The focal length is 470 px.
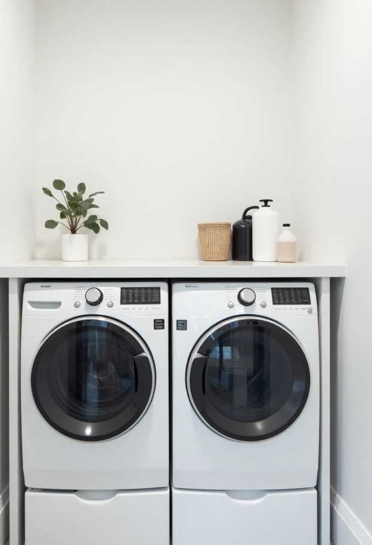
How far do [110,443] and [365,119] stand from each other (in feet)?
4.82

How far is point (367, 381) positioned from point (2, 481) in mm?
1445

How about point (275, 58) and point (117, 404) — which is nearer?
point (117, 404)

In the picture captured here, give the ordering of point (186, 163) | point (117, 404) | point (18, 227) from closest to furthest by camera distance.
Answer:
point (117, 404), point (18, 227), point (186, 163)

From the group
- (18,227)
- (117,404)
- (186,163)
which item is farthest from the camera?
(186,163)

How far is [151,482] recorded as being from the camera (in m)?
1.75

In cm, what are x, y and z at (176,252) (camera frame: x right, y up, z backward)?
(-5, 10, -248)

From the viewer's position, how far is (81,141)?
242cm

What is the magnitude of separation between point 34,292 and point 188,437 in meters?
0.78

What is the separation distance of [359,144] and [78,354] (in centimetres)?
127

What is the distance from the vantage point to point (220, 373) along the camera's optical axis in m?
1.72

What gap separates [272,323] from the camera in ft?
5.69

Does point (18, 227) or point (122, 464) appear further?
point (18, 227)

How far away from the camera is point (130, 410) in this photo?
168cm

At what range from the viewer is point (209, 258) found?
2.21 metres

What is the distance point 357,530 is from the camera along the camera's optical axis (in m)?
1.67

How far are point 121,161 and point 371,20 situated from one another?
4.31ft

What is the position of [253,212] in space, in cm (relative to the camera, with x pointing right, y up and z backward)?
(36, 32, -251)

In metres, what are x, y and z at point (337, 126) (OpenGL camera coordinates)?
(0.61, 0.58, -1.88)

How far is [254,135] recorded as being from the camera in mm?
2486

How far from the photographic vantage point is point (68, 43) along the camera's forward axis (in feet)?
7.85

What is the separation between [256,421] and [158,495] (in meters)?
0.46

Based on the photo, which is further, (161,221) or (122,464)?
(161,221)
